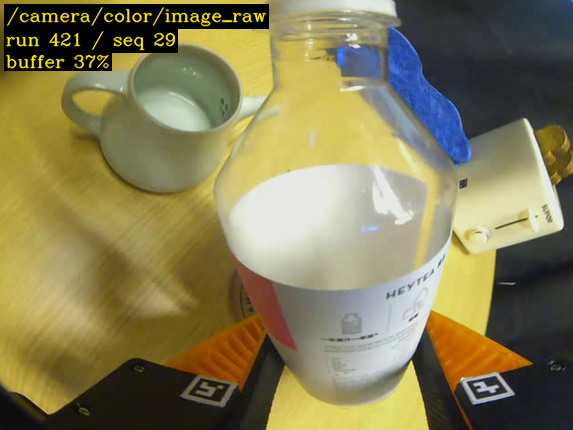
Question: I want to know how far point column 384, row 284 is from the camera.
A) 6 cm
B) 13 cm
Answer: A

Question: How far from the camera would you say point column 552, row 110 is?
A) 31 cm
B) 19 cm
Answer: A

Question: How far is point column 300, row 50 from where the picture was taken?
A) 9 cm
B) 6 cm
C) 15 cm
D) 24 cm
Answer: B

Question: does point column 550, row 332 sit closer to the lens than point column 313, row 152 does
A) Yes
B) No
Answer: B

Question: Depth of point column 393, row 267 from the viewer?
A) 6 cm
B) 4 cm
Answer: A

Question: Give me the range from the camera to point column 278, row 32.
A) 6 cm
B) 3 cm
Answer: A

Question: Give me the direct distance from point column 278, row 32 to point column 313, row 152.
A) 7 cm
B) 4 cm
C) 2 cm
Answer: B

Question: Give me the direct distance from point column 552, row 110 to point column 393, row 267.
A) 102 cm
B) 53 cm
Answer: B

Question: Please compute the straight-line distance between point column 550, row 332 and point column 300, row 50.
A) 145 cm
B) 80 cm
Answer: B

